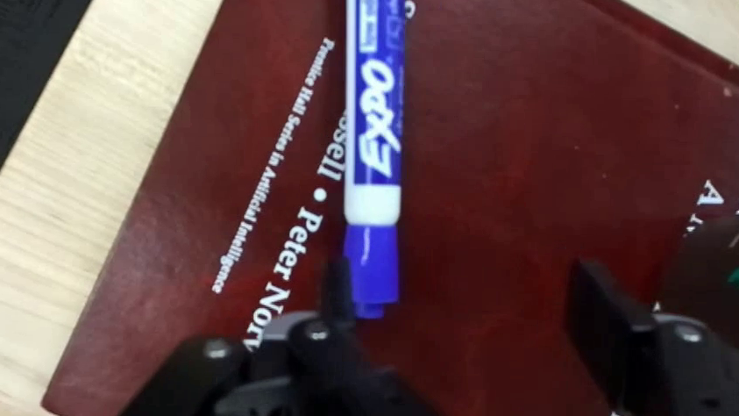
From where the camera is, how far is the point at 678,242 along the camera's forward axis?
0.23 m

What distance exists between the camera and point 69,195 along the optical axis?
0.22 m

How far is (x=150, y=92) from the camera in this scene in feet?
0.75

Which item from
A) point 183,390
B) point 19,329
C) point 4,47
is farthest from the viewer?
point 4,47

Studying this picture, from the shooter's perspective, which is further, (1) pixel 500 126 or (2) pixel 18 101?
(2) pixel 18 101

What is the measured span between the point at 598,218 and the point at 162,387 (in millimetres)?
168

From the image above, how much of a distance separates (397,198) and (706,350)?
101 millimetres

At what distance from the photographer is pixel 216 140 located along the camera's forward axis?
0.20 metres

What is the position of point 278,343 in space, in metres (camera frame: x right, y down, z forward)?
(-0.018, 0.027, 0.127)

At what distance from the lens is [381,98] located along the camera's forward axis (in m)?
0.19

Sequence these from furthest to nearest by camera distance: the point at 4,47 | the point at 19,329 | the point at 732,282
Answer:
the point at 4,47, the point at 19,329, the point at 732,282

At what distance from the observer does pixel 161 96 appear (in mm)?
228

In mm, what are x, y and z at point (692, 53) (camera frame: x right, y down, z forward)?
(113, -54, 232)

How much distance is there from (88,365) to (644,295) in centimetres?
18.5

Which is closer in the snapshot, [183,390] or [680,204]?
[183,390]

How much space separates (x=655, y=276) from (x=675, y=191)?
0.03 metres

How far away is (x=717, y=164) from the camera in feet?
0.77

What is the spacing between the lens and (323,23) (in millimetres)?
204

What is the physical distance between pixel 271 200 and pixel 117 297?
0.177ft

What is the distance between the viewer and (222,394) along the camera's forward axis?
4.07 inches

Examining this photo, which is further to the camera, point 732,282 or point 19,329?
point 19,329

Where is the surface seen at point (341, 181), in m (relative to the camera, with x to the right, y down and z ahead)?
(-0.009, -0.008, 0.205)

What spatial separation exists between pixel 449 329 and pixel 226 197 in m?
0.08
